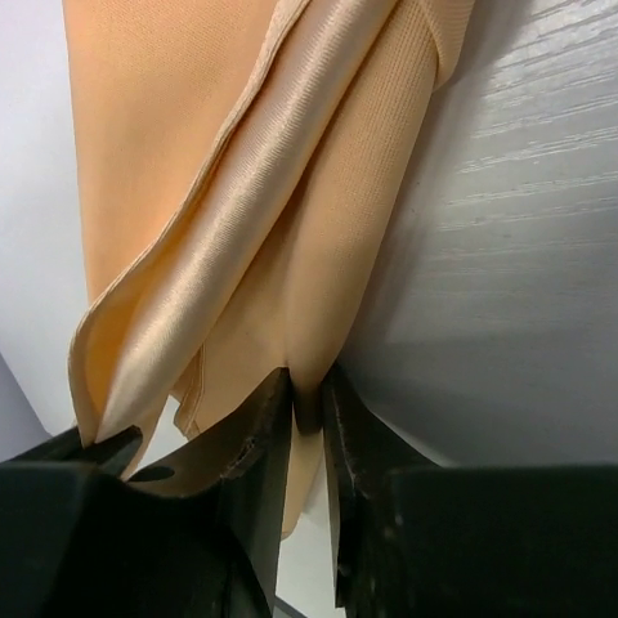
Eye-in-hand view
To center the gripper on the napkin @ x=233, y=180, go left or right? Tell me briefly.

To reach the napkin @ x=233, y=180, the hand has to go left.

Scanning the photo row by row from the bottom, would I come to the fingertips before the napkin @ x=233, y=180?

Yes.

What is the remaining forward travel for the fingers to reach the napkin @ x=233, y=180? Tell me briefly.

Along the tool axis, the napkin @ x=233, y=180 sits beyond the tool tip by 1.4 cm.

